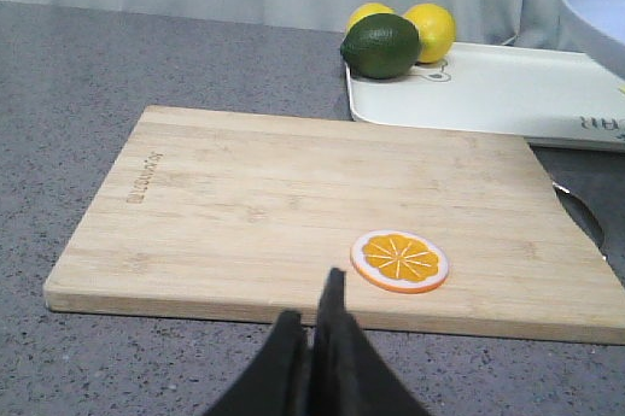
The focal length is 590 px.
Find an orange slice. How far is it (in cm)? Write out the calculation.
Location: (399, 262)
Edges: (352, 251), (448, 272)
Span in pixels = sqrt((448 - 352)**2 + (272 - 251)**2) = 98 px
Physical span ~ 5.8 cm
Depth = focal length * physical span / span in pixels = 590 * 5.8 / 98 = 34.9 cm
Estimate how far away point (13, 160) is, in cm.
44.6
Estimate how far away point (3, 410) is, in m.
0.267
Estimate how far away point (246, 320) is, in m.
0.323
